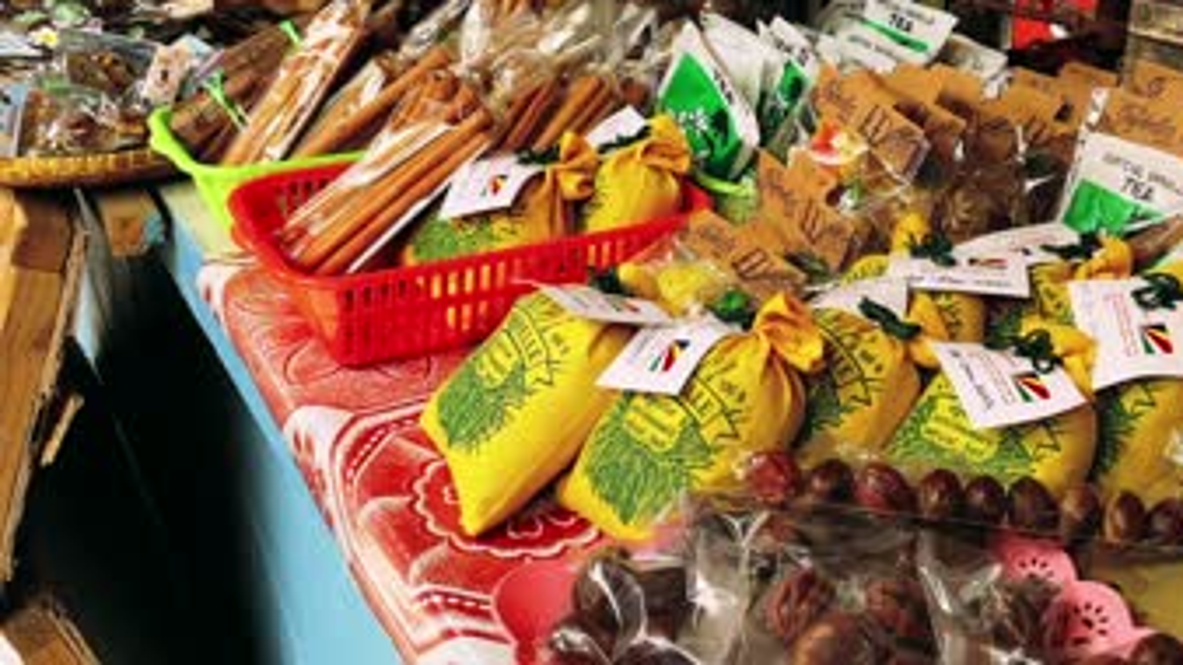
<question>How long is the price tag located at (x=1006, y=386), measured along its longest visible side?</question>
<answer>0.08 metres</answer>
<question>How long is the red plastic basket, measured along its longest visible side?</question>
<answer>0.31 metres</answer>
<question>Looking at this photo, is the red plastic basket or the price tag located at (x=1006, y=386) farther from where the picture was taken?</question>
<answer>The red plastic basket</answer>
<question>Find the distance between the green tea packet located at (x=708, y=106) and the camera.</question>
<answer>1.45 metres</answer>
